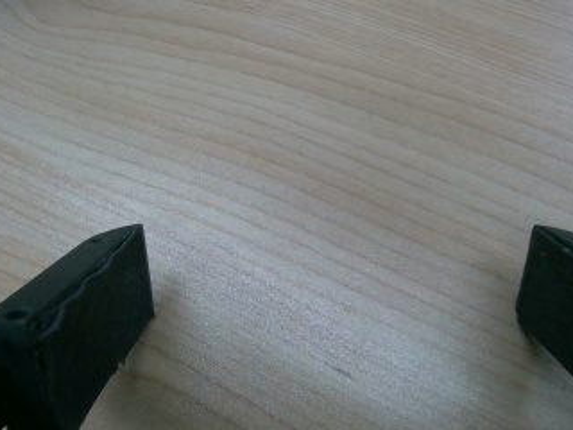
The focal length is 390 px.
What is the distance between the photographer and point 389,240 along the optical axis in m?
0.10

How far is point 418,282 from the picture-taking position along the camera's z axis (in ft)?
0.32

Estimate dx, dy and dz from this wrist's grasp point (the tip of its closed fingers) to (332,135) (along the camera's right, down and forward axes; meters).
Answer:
(0.001, -0.031, 0.008)

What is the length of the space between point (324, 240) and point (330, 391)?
0.121 ft

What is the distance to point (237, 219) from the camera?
0.11 meters

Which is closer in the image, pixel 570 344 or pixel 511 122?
pixel 570 344

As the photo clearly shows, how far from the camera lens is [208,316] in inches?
3.78

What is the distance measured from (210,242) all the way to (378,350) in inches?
1.99

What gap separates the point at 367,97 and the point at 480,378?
0.287 ft

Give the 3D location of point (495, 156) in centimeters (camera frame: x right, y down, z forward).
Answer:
(6.3, -1.8, 11.4)

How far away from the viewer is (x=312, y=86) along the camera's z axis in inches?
5.09

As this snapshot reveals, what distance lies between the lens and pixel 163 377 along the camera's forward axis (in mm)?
90

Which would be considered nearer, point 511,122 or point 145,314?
point 145,314

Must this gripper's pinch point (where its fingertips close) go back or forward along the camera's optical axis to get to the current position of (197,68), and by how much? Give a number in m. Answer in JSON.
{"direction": "forward", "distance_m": 0.023}

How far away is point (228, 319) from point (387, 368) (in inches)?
1.55

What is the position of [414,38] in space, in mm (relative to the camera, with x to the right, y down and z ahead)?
(46, -64, 139)

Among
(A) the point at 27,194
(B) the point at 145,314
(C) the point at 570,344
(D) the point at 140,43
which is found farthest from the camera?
(D) the point at 140,43

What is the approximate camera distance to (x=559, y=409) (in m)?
0.08

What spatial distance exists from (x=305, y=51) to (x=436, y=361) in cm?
10.8

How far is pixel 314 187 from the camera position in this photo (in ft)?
0.37

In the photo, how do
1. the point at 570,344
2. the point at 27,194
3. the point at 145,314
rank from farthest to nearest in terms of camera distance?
the point at 27,194, the point at 145,314, the point at 570,344

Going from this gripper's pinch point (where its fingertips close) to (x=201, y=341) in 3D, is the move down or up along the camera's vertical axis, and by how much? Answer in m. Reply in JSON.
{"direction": "down", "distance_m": 0.024}

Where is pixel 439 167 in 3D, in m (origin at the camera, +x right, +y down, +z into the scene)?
(0.045, -0.014, 0.113)

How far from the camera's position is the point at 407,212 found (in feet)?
0.35

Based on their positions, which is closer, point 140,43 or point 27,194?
point 27,194

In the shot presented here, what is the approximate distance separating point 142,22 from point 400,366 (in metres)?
0.15

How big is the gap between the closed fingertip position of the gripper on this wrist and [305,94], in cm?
4.9
